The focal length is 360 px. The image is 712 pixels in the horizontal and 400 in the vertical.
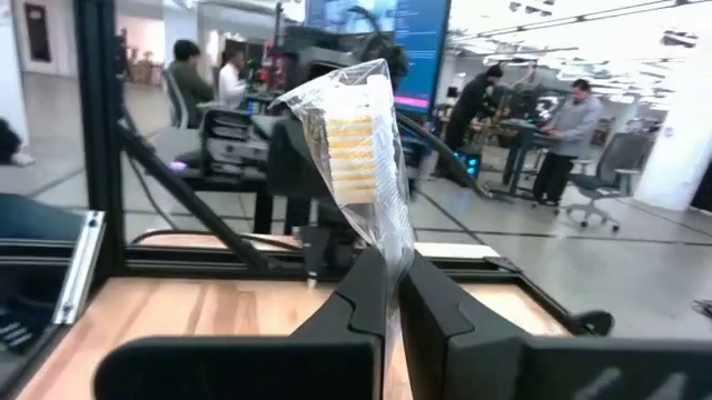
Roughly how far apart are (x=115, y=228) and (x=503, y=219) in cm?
403.9

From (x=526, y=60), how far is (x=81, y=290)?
567.5cm

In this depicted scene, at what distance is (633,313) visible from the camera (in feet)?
8.097

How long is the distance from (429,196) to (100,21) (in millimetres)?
4203

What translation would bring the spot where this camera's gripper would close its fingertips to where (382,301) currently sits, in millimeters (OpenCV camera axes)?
(-5, 1, -38)

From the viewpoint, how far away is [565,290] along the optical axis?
8.704 ft

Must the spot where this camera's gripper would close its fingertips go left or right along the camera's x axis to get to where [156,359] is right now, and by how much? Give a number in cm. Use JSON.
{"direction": "left", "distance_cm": 3.0}

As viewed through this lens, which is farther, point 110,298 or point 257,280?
point 257,280

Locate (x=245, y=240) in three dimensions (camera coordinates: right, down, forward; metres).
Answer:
(-0.180, 0.065, 0.587)

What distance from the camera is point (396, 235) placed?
9.7 centimetres

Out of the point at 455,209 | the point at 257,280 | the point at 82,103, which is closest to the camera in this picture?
the point at 82,103

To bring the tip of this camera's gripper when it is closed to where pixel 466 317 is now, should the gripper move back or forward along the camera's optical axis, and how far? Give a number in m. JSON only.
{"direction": "back", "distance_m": 0.045}

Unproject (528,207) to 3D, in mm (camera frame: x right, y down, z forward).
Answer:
(2227, 83, 4620)

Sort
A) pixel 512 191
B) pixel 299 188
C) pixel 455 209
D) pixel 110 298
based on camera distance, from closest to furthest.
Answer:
1. pixel 299 188
2. pixel 110 298
3. pixel 455 209
4. pixel 512 191

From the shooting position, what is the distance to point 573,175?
14.396 feet

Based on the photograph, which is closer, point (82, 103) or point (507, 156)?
point (82, 103)

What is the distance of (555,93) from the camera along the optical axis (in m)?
4.644

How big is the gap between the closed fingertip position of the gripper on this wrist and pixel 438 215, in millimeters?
3834

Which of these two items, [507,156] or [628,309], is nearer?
[628,309]

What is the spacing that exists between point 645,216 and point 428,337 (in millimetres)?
6421

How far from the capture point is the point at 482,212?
4.127 m

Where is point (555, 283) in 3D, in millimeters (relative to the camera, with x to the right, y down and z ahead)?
(1520, 633, 2725)

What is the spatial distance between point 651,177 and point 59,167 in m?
7.210

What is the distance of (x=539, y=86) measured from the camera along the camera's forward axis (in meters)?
4.868

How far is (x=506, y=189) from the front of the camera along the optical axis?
187.25 inches

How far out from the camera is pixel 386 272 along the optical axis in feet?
0.287

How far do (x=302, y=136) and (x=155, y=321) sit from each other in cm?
36.6
